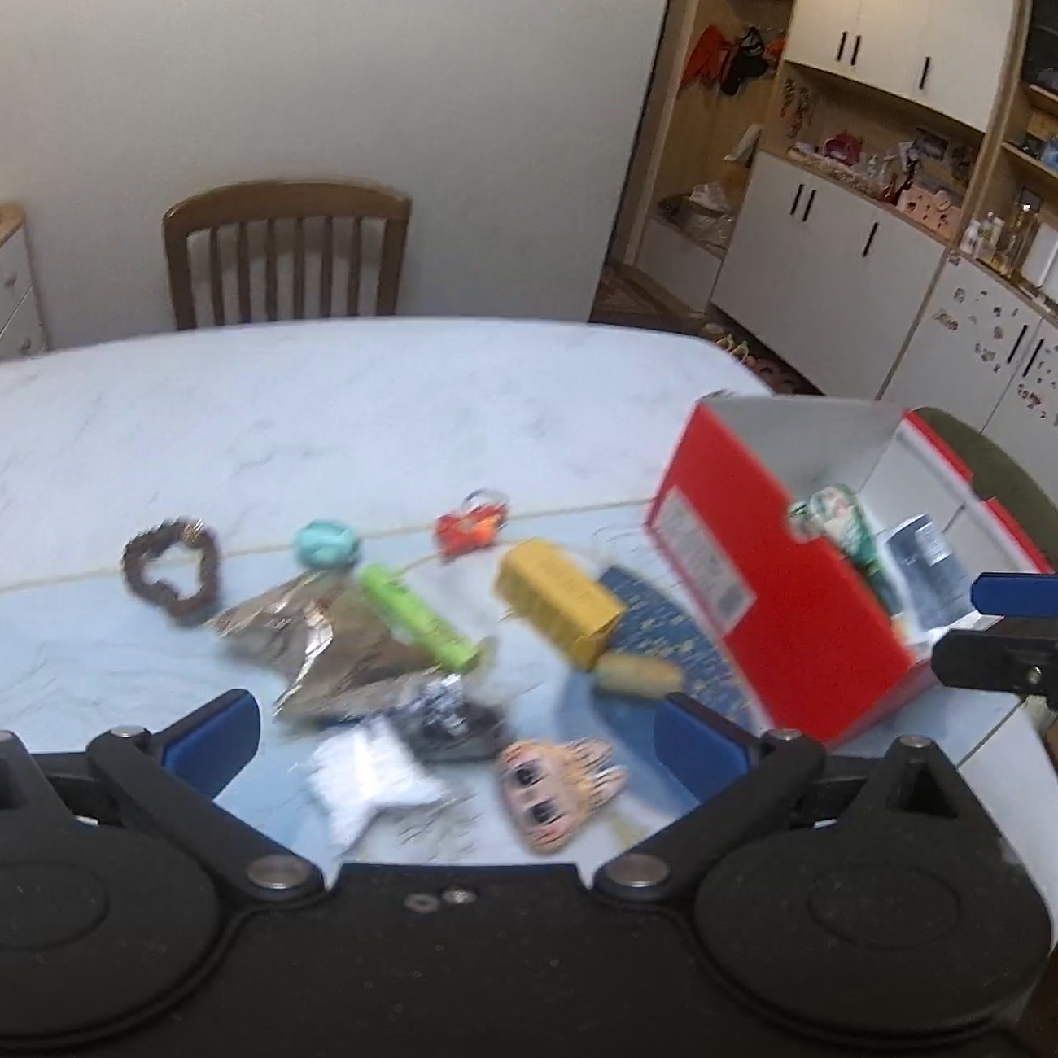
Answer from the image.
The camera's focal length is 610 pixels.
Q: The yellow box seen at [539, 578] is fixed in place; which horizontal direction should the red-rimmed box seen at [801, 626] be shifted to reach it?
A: left
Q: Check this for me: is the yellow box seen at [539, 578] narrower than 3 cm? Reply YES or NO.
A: NO
